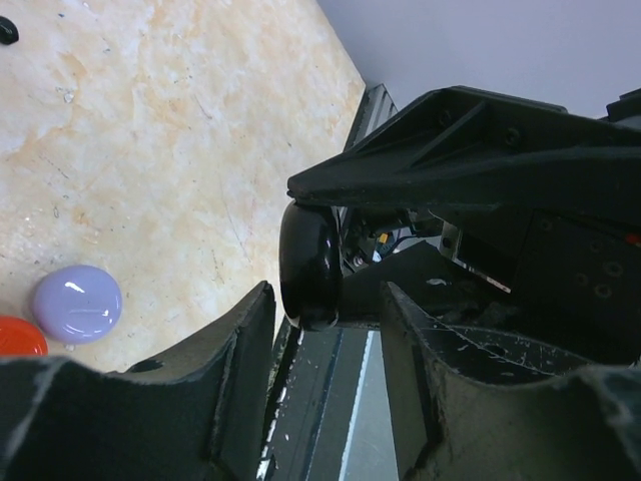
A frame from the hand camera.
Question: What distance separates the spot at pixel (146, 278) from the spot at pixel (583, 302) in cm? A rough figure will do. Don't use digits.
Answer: twenty-eight centimetres

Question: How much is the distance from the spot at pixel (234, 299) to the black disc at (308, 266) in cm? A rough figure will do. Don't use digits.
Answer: twenty-six centimetres

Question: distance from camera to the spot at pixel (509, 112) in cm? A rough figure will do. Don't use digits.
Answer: fourteen centimetres

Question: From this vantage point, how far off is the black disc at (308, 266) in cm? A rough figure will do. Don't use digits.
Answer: twelve centimetres

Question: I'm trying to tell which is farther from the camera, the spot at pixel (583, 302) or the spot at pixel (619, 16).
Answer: the spot at pixel (619, 16)

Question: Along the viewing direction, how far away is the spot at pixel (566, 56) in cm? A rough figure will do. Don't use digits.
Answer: sixty-three centimetres

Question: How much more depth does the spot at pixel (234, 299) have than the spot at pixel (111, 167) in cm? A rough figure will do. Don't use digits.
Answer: seven centimetres

